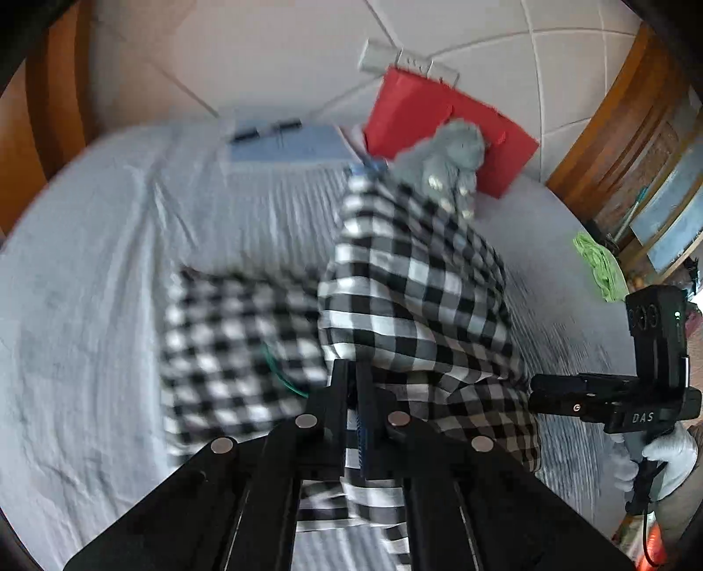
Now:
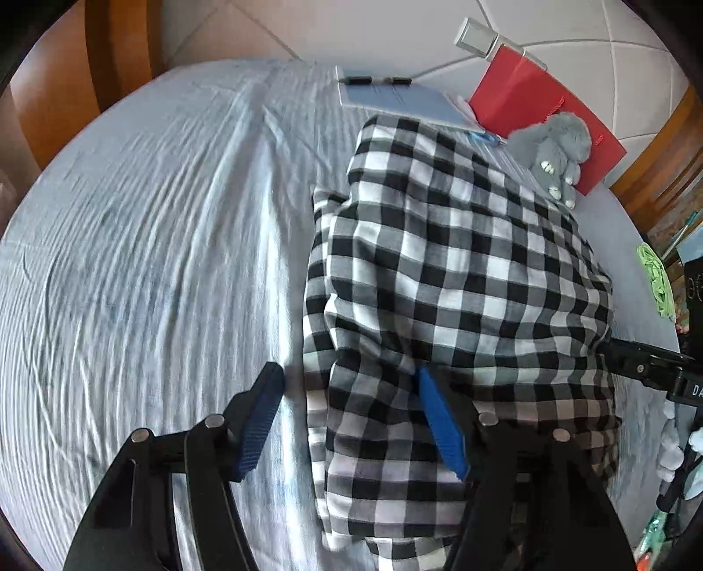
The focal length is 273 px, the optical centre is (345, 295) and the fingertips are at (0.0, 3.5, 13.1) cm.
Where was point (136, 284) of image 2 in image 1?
[73, 351]
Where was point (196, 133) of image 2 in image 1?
[106, 216]
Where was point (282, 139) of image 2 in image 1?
[164, 218]
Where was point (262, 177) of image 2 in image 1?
[143, 258]
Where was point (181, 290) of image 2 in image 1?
[96, 355]
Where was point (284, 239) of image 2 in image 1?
[155, 314]
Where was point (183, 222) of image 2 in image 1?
[94, 301]
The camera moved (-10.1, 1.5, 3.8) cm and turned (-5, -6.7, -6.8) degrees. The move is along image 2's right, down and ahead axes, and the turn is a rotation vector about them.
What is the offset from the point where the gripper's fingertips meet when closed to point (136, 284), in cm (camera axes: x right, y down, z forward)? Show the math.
In image 1: (73, 351)
Lens distortion: too large to triangulate
Depth ≈ 14.0 cm
Right of the camera ≈ -13.7 cm
Down from the camera ≈ -0.7 cm
From the fingertips = (right, down, depth) - fingertips = (-13.7, -0.7, 14.0) - (0.0, 3.5, 13.1) = (-13.7, -4.2, 0.9) cm
Between the fingers? no
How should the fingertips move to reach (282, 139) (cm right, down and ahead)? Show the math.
In image 1: (164, 218)
Lens distortion: too large to triangulate
Depth ≈ 21.8 cm
Right of the camera ≈ -5.9 cm
Down from the camera ≈ -14.4 cm
From the fingertips = (right, down, depth) - fingertips = (-5.9, -14.4, 21.8) - (0.0, 3.5, 13.1) = (-5.9, -17.9, 8.7) cm
Between the fingers? no
